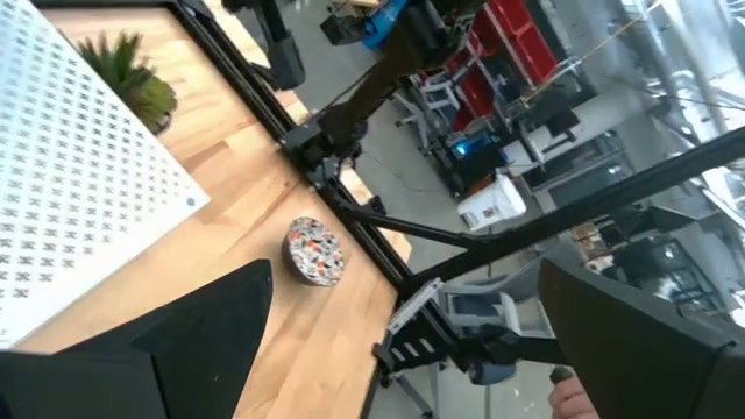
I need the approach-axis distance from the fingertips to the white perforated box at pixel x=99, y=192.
Around 7.7 in forward.
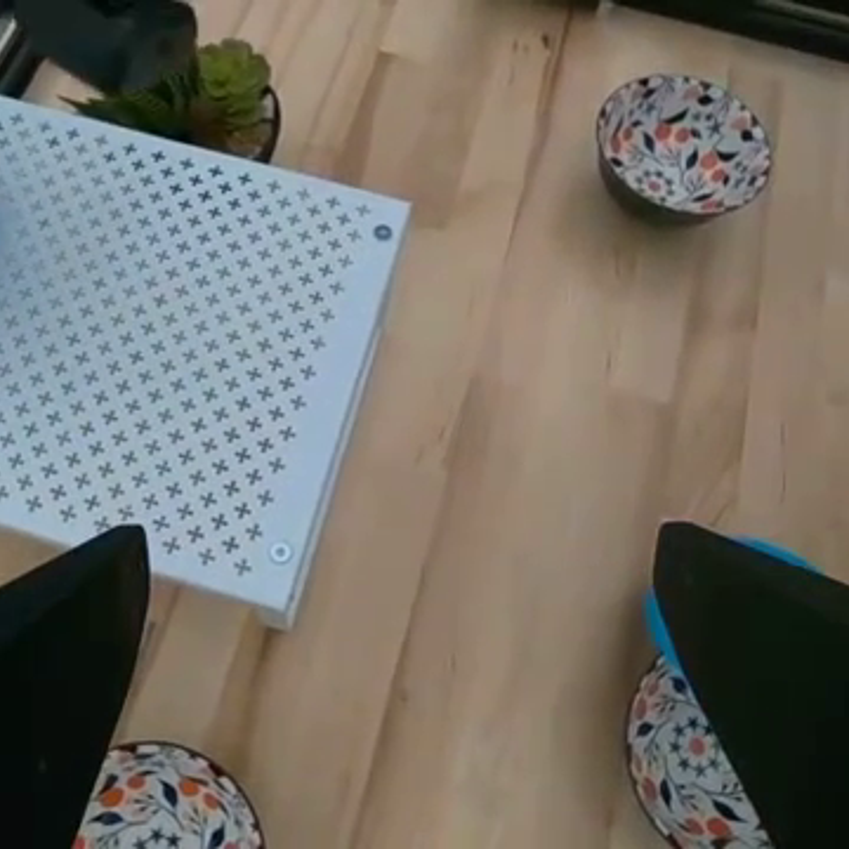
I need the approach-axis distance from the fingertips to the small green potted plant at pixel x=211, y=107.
Around 16.4 in forward.
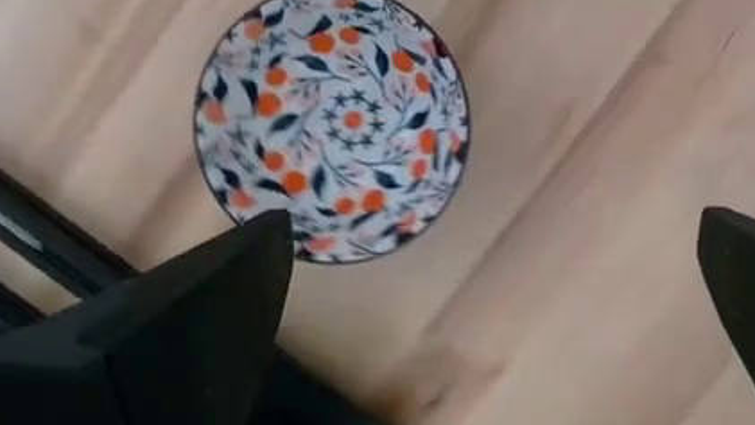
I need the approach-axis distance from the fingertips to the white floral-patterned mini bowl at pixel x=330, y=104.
Around 7.3 in forward.
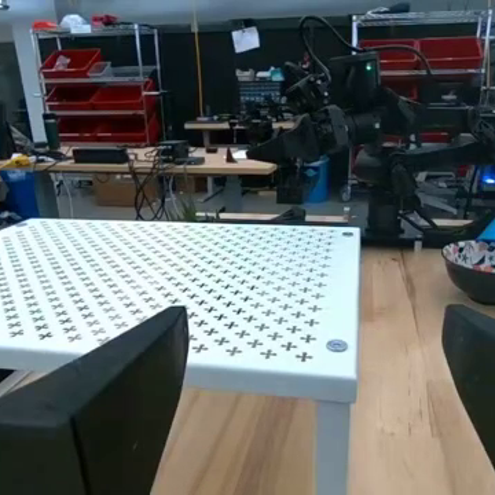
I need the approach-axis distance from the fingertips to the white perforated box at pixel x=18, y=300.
Around 5.3 in forward.
